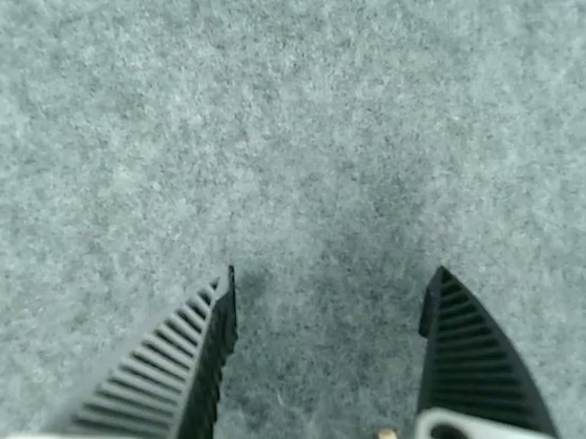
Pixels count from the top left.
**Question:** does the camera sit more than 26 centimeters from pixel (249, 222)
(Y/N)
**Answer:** N

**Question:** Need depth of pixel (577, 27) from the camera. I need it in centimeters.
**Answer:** About 16.8 centimeters

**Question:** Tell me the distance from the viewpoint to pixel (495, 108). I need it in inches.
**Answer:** About 6.2 inches

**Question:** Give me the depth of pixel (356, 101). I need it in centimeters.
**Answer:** About 14.5 centimeters

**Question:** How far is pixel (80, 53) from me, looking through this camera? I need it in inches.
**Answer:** About 4.8 inches

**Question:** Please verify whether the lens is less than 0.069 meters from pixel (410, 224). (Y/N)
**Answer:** N

